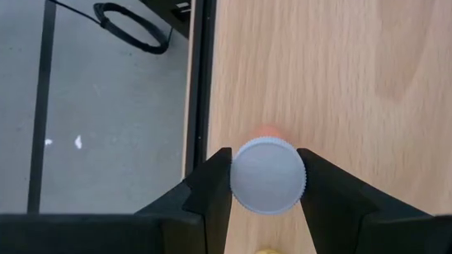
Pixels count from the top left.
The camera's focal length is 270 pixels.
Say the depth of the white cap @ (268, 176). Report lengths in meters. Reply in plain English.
The white cap @ (268, 176) has a depth from the camera of 0.089 meters.
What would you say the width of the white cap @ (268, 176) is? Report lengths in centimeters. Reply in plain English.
The width of the white cap @ (268, 176) is 2.6 centimeters.
